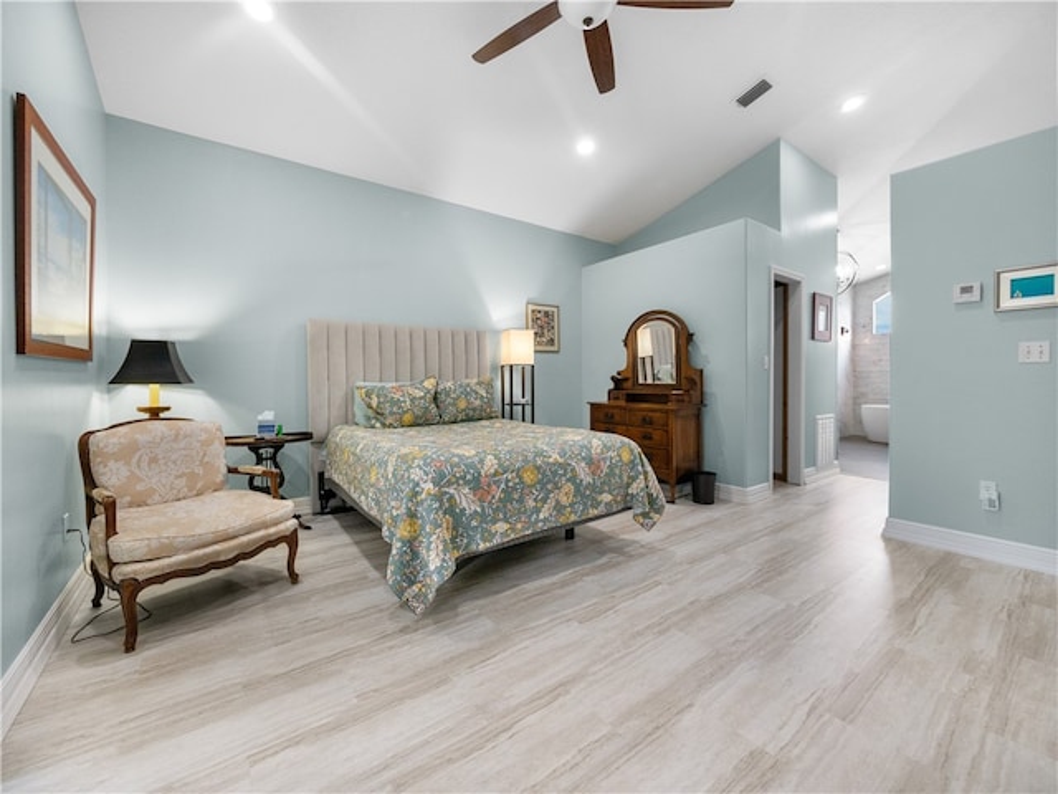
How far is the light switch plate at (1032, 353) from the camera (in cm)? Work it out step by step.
Opposite edges: (1017, 352), (1050, 352)
Actual span ≈ 18.5 cm
Span in pixels = 1050 − 1017 = 33 px
Focal length ≈ 450 px
Depth = focal length × actual span / span in pixels = 450 × 18.5 / 33 = 252.3 cm
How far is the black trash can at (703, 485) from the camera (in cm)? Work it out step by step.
Opposite edges: (703, 470), (703, 505)
Actual span ≈ 30.9 cm
Span in pixels = 505 − 470 = 35 px
Depth = focal length × actual span / span in pixels = 450 × 30.9 / 35 = 397.3 cm
